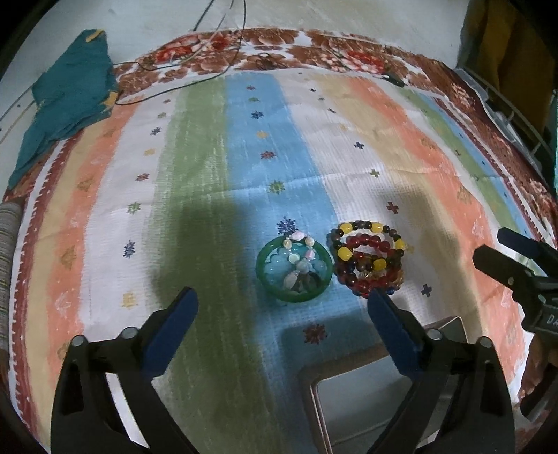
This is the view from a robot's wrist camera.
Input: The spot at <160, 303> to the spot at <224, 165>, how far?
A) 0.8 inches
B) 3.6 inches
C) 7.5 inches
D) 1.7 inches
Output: C
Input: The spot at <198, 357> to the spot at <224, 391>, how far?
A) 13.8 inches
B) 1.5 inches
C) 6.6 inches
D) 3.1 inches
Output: B
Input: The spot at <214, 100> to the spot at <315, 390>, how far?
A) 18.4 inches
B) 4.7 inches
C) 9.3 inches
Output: A
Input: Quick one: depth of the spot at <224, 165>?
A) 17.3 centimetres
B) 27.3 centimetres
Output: B
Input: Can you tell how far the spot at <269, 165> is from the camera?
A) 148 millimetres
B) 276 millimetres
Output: B
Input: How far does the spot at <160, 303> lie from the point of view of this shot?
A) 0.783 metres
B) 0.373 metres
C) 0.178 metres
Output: C
